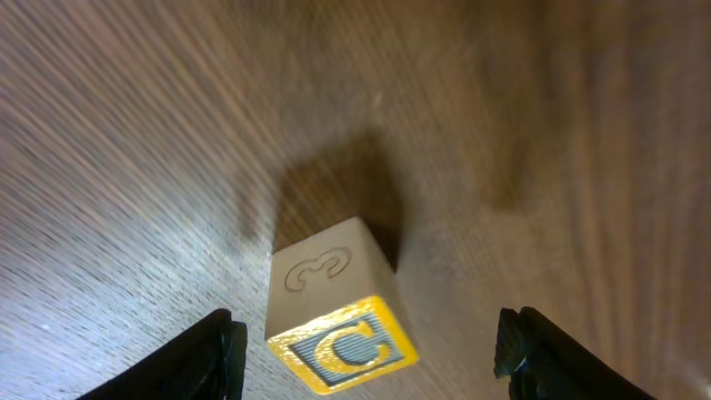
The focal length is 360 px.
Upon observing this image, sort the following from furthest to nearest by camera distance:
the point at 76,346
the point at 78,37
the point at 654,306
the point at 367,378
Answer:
the point at 654,306
the point at 76,346
the point at 367,378
the point at 78,37

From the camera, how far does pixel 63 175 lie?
3.37 inches

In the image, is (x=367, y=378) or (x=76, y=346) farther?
(x=76, y=346)

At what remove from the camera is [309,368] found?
0.088 m

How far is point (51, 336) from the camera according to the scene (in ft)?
0.371

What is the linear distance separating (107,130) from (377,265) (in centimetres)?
7.2

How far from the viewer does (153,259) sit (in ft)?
0.335

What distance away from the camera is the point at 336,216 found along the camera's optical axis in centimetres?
10.2

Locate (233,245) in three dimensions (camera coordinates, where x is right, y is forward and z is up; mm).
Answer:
(-34, 103, -13)

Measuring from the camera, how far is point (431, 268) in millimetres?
118

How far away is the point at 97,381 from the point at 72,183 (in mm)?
84

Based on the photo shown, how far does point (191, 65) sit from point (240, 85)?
1.1 cm

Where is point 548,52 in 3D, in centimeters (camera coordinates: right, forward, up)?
(4.6, 8.5, 3.5)

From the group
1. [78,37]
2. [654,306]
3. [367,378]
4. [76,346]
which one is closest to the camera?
[78,37]

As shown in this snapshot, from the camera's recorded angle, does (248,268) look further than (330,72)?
Yes

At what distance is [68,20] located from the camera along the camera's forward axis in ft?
0.228

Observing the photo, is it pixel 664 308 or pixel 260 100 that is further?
pixel 664 308

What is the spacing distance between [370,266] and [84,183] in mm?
73

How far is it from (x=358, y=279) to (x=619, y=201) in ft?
0.294

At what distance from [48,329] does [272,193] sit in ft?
0.284

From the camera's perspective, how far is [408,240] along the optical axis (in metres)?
0.110

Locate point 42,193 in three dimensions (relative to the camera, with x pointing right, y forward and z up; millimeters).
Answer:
(-76, 88, 1)

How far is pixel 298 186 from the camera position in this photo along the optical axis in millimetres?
95
